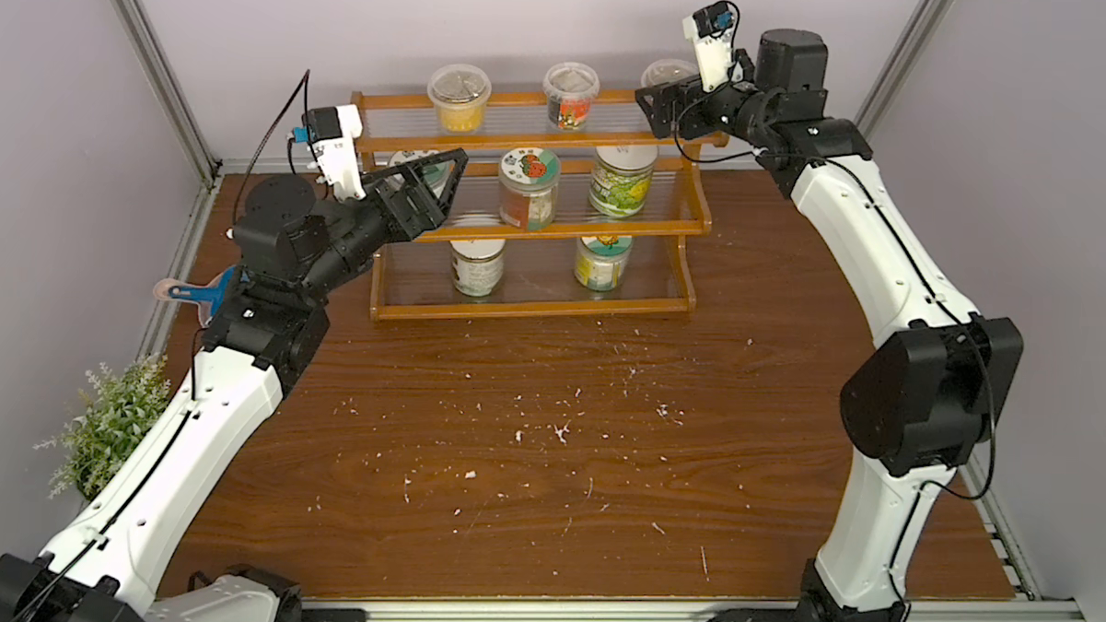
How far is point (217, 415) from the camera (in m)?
0.49
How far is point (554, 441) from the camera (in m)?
0.91
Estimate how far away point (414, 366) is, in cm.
97.9
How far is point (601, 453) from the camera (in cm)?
89.4
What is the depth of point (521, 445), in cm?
89.9
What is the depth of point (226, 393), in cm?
50.0
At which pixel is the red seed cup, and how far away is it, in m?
(570, 87), 0.841 m
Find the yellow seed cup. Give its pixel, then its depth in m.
(459, 91), 0.837 m
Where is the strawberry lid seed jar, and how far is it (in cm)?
(529, 175), 88.8 cm
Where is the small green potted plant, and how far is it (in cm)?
(118, 403), 75.7 cm
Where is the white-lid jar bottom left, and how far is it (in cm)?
(477, 263), 96.8 cm
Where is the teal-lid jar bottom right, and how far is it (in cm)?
(600, 264), 99.7 cm
